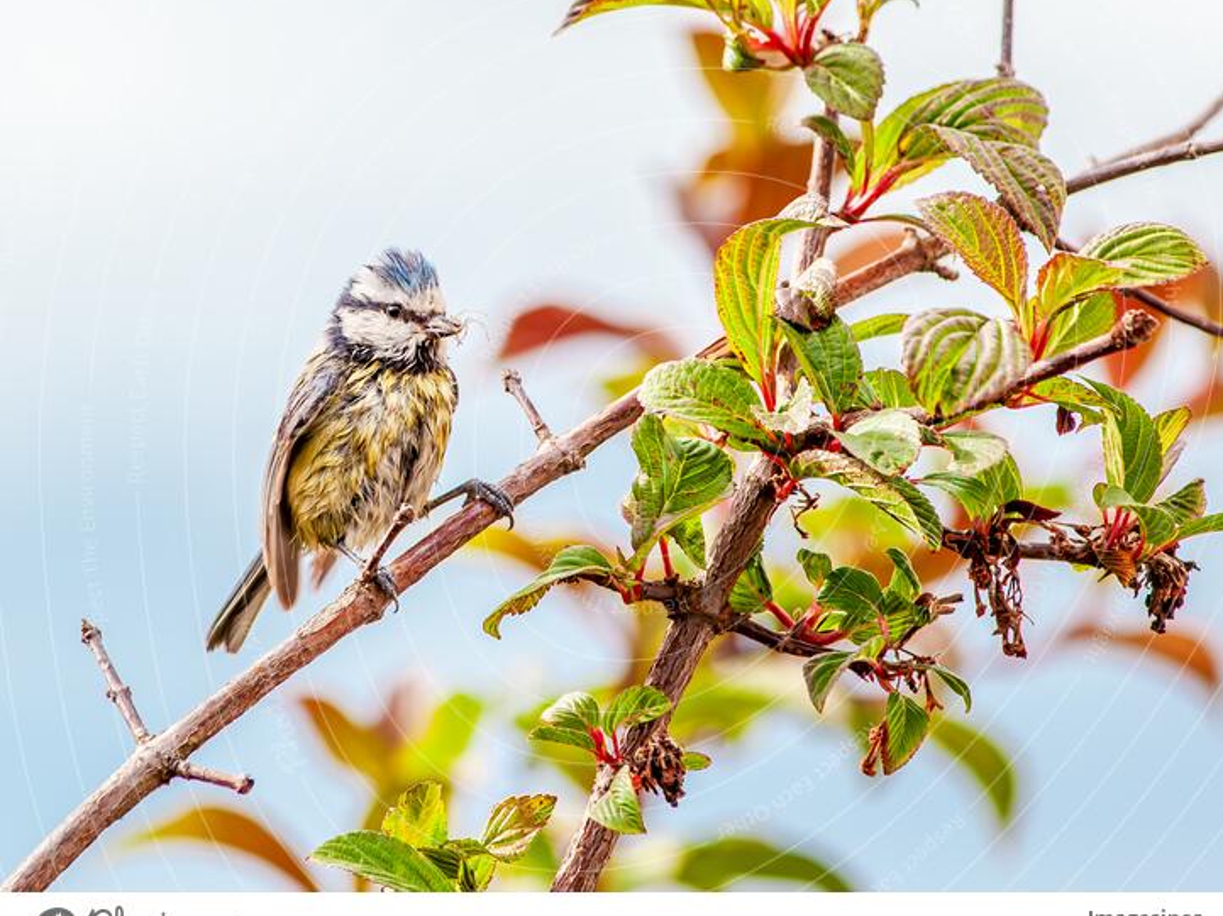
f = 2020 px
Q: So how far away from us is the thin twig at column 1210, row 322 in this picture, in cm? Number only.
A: 59.7
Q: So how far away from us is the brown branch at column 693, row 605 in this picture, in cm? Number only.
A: 53.4
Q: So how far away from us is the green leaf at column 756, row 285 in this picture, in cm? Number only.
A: 50.9
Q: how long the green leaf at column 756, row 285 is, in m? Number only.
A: 0.060
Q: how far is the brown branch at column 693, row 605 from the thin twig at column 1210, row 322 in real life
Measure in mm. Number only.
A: 184
